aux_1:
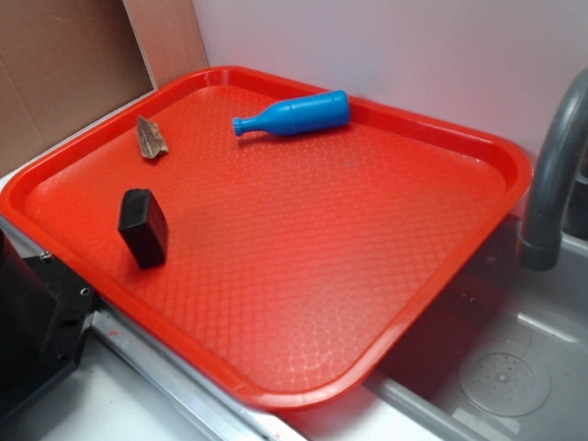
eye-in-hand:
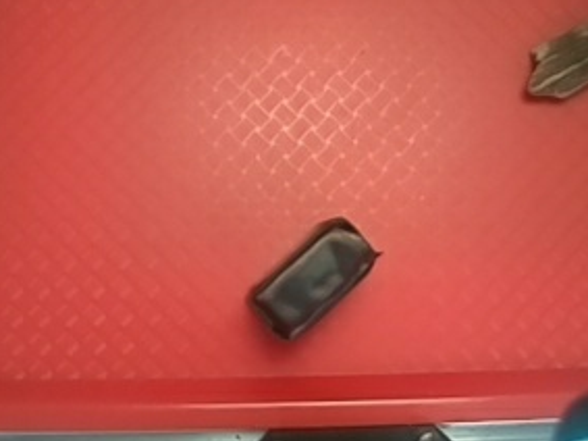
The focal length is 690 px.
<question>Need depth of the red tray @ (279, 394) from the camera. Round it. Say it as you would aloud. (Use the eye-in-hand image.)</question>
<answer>twenty-seven centimetres</answer>
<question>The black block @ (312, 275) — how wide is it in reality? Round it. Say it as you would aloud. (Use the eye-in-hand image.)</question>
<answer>two centimetres</answer>
